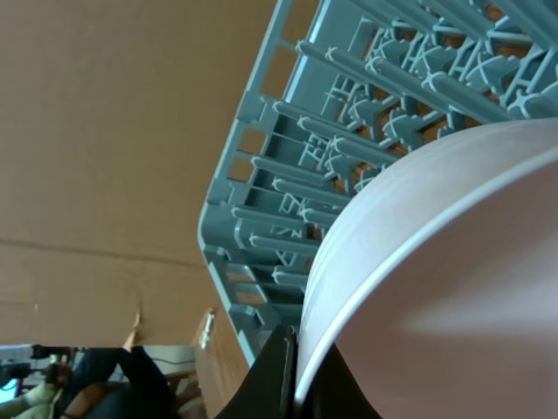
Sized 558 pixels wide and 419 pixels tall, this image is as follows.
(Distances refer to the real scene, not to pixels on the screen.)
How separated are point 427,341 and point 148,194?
40.2 centimetres

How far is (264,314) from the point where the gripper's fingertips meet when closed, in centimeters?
22.9

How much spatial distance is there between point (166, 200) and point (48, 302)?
0.191m

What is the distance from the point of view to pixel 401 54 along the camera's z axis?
0.308 metres

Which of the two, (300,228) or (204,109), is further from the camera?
(204,109)

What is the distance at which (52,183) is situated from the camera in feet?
1.391

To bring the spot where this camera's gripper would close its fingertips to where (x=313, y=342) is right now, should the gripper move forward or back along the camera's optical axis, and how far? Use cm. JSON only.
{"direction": "back", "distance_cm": 2.5}

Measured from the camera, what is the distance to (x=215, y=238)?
16.20 inches

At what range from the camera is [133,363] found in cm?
184.4

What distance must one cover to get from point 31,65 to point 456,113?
1.258ft

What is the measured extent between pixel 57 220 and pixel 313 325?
1.473 feet

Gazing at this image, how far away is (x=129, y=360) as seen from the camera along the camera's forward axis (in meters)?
1.854

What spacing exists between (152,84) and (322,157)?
20.2cm

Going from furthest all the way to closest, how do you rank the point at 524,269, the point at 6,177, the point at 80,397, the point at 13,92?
the point at 80,397, the point at 6,177, the point at 13,92, the point at 524,269

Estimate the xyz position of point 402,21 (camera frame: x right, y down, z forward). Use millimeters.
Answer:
(106, -161, 317)

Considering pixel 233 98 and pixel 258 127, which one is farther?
pixel 233 98

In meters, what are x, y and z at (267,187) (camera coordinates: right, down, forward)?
(-0.012, -0.024, 0.423)

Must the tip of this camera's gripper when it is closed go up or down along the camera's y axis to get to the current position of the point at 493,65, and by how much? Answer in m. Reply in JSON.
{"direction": "up", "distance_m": 0.122}

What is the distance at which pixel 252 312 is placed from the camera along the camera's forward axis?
0.317 metres

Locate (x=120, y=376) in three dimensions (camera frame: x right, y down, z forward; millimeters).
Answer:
(-727, 768, 1772)

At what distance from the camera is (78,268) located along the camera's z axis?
47.6 centimetres

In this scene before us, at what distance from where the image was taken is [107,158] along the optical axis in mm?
434

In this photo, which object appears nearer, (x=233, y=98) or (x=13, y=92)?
(x=13, y=92)

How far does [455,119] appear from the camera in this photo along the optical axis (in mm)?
258

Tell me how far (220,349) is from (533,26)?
52.2 cm

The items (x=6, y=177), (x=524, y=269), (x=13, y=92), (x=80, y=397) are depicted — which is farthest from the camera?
(x=80, y=397)

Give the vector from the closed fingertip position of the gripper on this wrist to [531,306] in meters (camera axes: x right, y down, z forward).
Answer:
(0.086, 0.001, 0.035)
